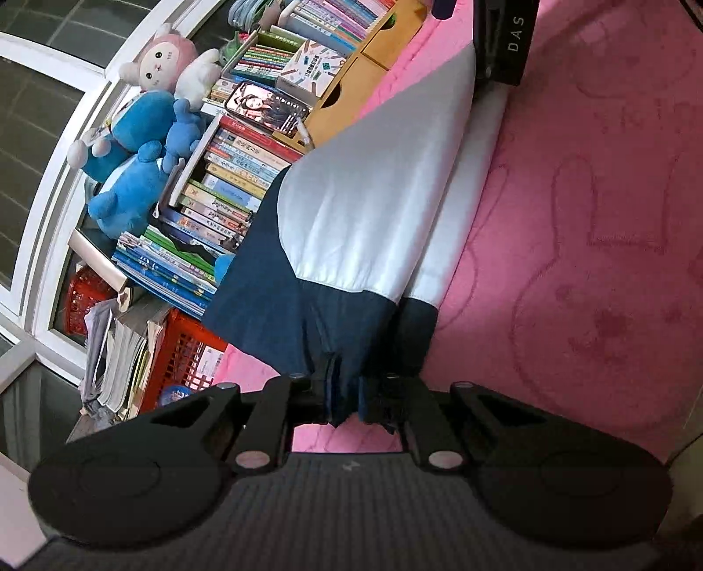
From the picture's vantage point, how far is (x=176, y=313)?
51.8 cm

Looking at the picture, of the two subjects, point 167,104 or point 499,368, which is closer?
point 499,368

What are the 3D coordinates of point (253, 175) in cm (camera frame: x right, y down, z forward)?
(-18.2, -20.7, 57.5)

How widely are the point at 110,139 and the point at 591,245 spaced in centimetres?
70.3

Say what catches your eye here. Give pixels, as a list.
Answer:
- garment (352, 211)

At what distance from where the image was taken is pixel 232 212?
1.879ft

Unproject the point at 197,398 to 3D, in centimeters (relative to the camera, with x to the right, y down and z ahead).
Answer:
(-4.4, 3.2, 8.3)

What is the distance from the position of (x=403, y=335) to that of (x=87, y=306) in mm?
635

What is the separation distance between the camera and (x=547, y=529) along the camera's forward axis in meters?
0.035

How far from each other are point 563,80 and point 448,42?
292 mm

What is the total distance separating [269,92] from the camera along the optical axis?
0.547 meters

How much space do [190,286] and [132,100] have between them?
15.33 inches

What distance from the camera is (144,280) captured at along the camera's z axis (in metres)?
0.505

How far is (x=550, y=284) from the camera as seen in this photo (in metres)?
0.089

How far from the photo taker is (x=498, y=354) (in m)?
0.097

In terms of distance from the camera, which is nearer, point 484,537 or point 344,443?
point 484,537

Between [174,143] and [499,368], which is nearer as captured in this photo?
[499,368]

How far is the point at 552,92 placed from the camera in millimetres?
120
